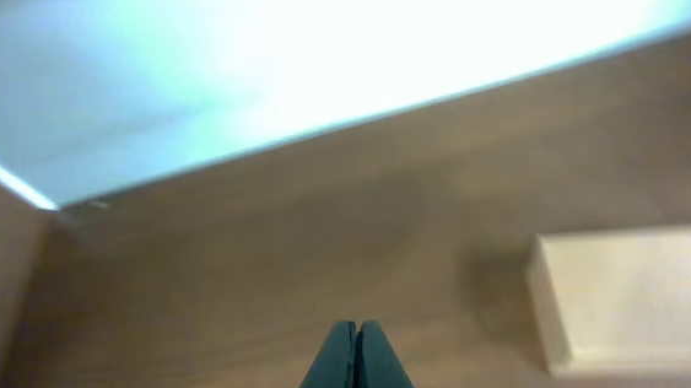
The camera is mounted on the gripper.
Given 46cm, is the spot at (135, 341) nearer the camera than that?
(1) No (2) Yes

(1)

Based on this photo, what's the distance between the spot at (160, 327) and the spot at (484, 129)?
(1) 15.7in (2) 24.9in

(2)

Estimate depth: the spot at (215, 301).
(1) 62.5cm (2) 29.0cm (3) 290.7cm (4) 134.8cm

(1)

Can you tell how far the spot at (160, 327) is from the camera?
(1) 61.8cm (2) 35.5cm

(1)

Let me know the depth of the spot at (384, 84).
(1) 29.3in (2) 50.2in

(1)

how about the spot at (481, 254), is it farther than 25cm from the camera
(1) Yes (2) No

(1)

